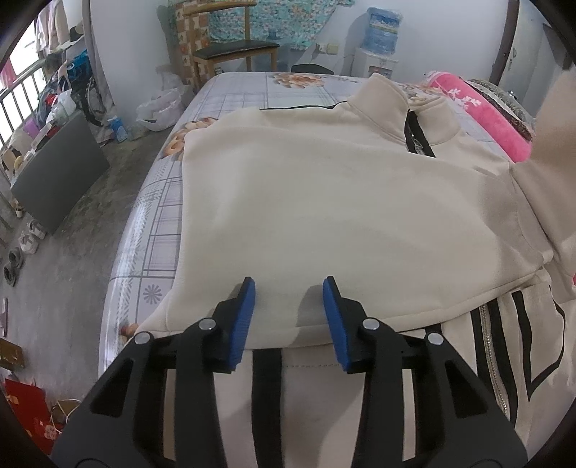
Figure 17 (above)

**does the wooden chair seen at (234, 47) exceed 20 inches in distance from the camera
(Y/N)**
Y

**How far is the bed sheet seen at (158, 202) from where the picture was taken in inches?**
6.6 inches

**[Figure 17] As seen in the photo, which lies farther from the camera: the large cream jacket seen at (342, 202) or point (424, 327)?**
the large cream jacket seen at (342, 202)

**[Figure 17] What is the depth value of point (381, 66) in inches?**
47.0 inches

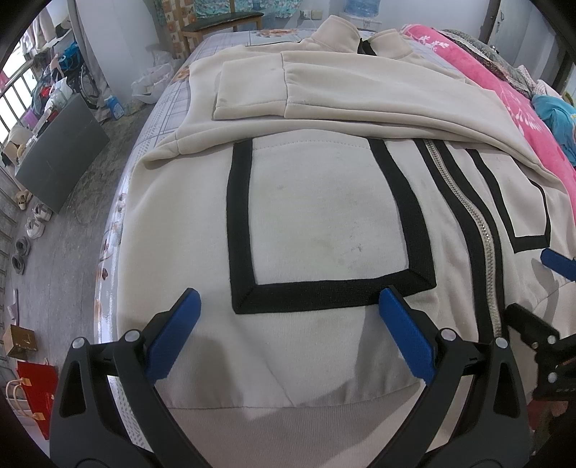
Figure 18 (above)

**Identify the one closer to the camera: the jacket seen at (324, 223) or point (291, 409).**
point (291, 409)

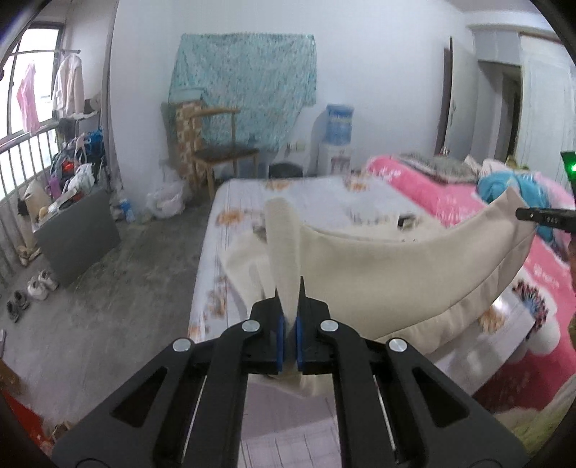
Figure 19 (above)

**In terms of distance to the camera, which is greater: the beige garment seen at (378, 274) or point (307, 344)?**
the beige garment seen at (378, 274)

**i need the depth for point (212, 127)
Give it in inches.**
70.4 inches

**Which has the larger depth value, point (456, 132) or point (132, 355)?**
point (456, 132)

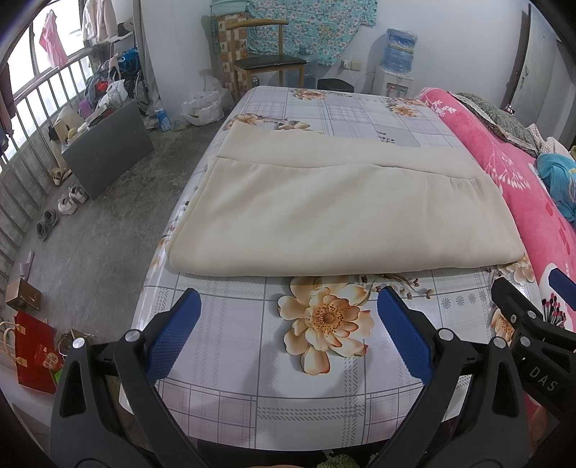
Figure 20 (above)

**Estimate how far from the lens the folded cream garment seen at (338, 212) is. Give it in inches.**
9.1 inches

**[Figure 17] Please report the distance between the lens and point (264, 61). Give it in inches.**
49.1 inches

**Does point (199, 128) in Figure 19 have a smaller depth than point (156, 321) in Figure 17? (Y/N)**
N

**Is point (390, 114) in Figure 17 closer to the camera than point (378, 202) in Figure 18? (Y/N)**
N

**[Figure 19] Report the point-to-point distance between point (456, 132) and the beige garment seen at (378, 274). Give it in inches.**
116.8 inches

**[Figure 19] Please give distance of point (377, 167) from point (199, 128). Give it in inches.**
58.8 inches

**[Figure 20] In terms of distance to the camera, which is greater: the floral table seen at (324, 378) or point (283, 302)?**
point (283, 302)

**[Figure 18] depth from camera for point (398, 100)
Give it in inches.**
6.5 inches

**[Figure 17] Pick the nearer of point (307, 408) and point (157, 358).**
point (157, 358)

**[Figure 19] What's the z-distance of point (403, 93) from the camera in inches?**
73.0 inches

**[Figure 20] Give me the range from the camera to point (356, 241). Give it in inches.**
8.3 inches

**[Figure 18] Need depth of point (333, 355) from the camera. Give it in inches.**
3.7 inches

